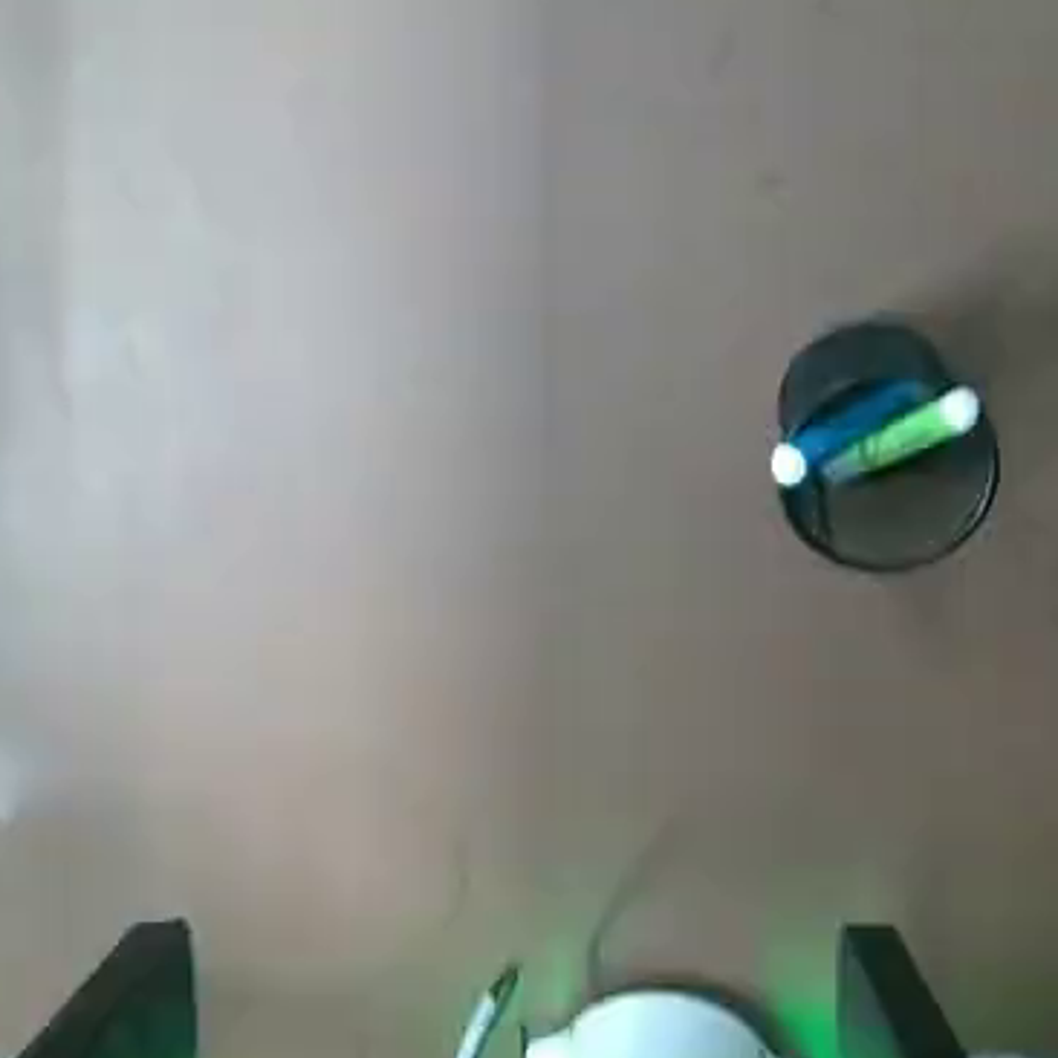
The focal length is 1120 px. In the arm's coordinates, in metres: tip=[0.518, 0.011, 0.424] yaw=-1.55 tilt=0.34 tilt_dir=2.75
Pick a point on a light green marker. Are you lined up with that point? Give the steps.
Light green marker: pixel (938, 423)
Going straight down, the gripper lands at: (690, 300)
Gap right in the image ≈ 0.104 m
Gap up in the image ≈ -0.025 m
Image right, in the arm's axes = (cos(yaw), sin(yaw)) = (cos(-1.55), sin(-1.55)) = (0.021, -1.000)
Image up, in the arm's axes = (-sin(yaw), cos(yaw)) = (1.000, 0.021)
Move = gap right · image right + gap up · image up = 0.104 · (0.021, -1.000) + (-0.025) · (1.000, 0.021) = (-0.023, -0.105) m
Goal = tip + move = (0.518, 0.011) + (-0.023, -0.105) = (0.495, -0.094) m
Distance to move = √((-0.023)² + (-0.105)²) = 0.107 m
Lined up (within 0.02 m)? 0.107 ≥ 0.02, so no
